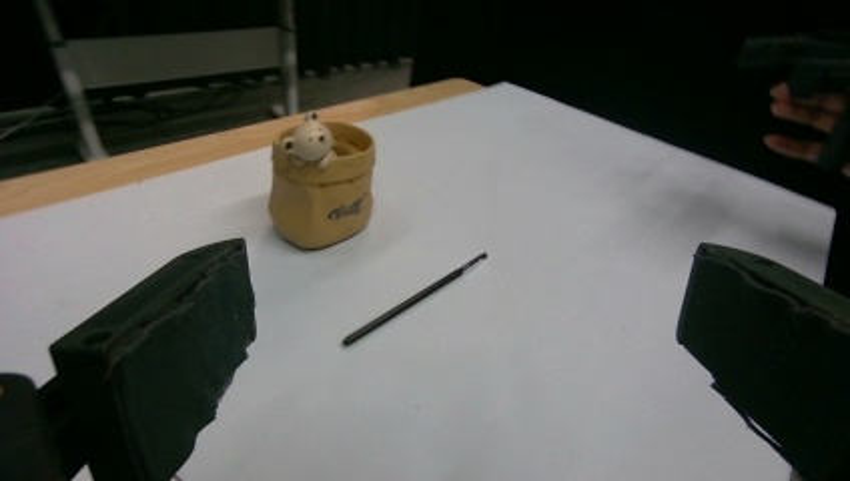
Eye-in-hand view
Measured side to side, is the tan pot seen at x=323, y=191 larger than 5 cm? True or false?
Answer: True
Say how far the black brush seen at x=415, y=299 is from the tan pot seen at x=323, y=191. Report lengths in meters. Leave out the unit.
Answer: 0.10
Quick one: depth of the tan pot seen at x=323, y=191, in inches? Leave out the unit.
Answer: 13
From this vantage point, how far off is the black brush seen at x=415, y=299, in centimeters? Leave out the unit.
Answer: 31
